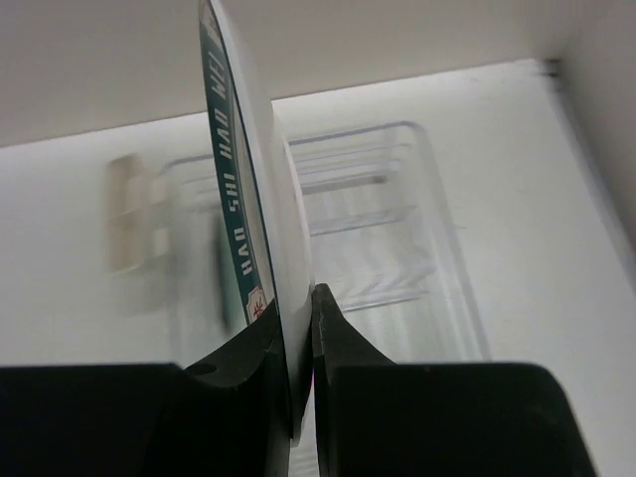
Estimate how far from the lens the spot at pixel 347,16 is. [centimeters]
46.9 centimeters

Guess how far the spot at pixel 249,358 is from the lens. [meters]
0.080 meters

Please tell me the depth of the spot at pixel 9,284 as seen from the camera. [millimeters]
520 millimeters

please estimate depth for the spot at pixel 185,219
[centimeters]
54.2 centimeters

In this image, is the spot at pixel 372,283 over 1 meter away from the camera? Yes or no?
No

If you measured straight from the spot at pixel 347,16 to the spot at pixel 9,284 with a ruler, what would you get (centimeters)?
55.9 centimeters

